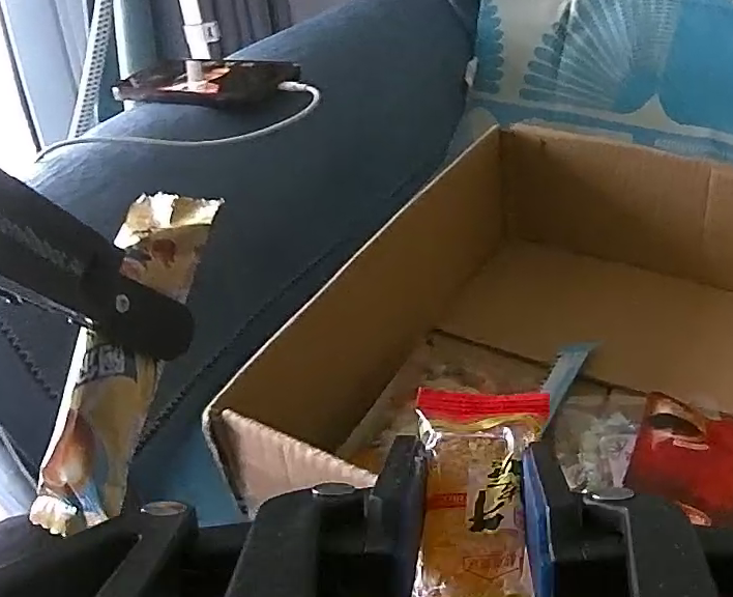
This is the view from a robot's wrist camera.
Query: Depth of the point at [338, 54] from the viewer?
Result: Close to 700 mm.
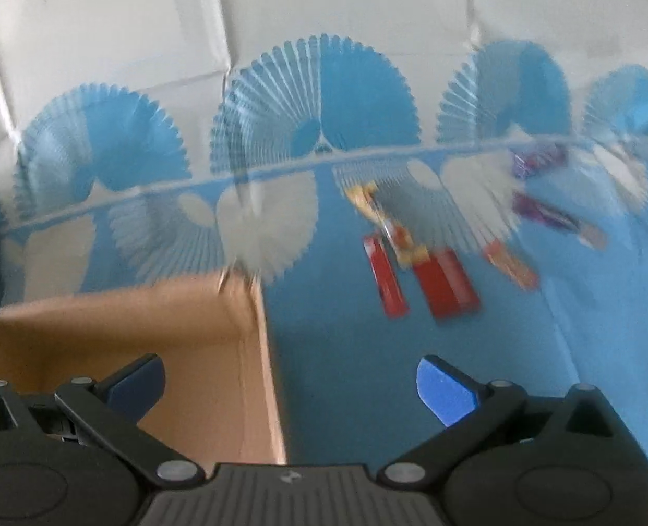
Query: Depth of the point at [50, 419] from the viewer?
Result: Close to 73 mm.
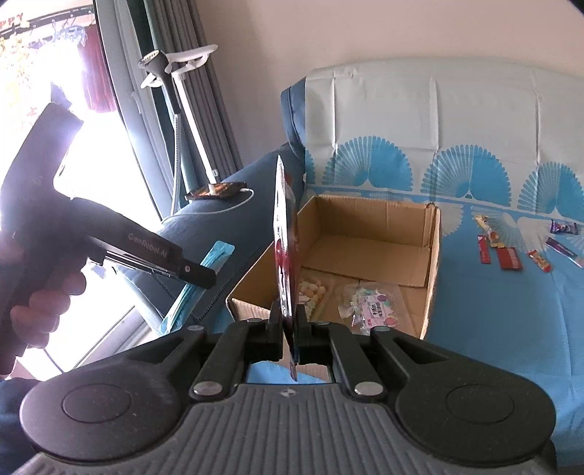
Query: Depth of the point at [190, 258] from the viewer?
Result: Close to 517 mm.
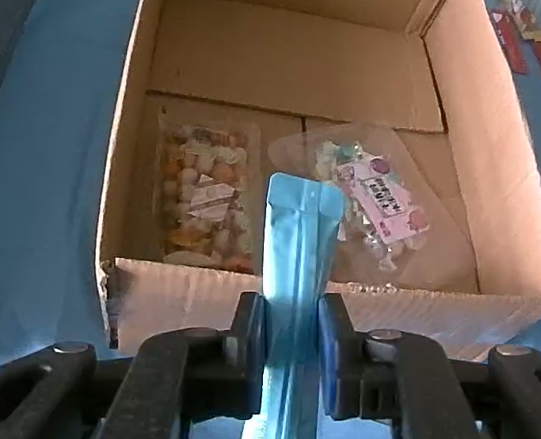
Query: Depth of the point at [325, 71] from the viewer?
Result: Close to 528 mm.
